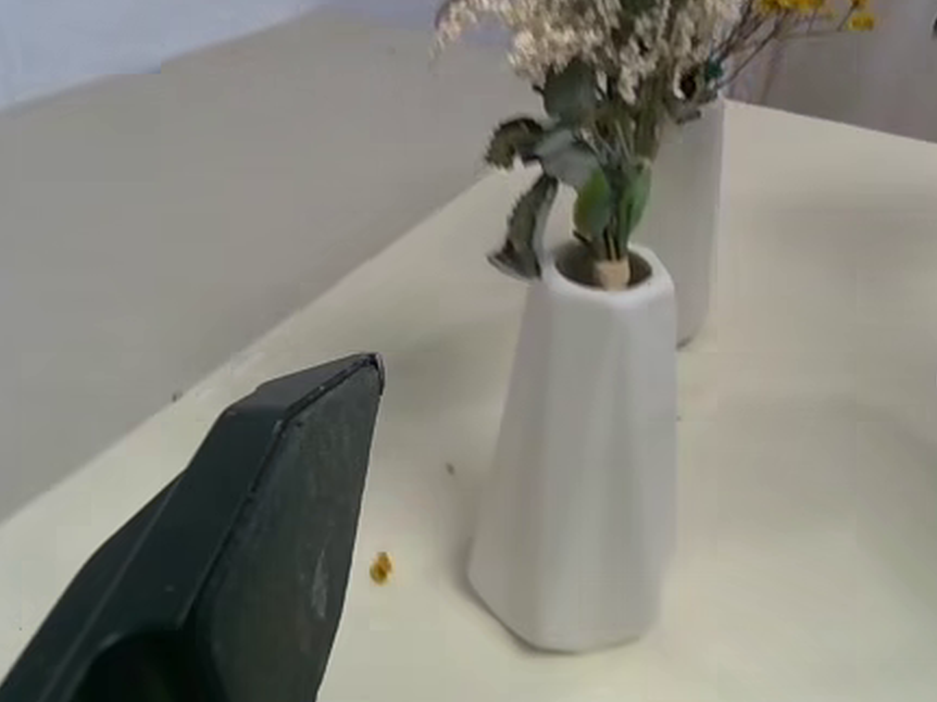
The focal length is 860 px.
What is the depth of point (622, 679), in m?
0.303
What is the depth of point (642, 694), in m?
0.299
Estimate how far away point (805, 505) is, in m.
0.385
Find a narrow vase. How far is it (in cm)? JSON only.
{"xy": [579, 459], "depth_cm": 27.9}
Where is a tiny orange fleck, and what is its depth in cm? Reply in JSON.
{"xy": [381, 568], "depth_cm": 33.5}
